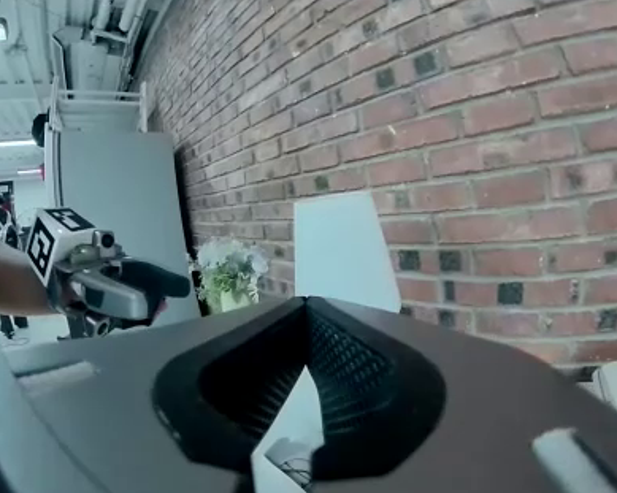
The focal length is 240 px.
- which is nearer, the point at [238, 42] or the point at [392, 319]
= point at [392, 319]
- the depth at the point at [356, 270]? Give it in meters.
= 0.307
- how far is it the point at [213, 91] to the point at [444, 309]
Give it in meters.
= 1.003
- Q: distance between the point at [356, 270] and the point at [521, 43]? Give it in meters.
= 0.423
- The point at [444, 309] and the point at [254, 119]: which is further from the camera?
= point at [254, 119]
- What's the spatial distance between the point at [238, 42] and the point at [254, 119]? Give it in meters.
= 0.304
- What's the camera's distance to the point at [521, 43]? Give it in meters.
= 0.199
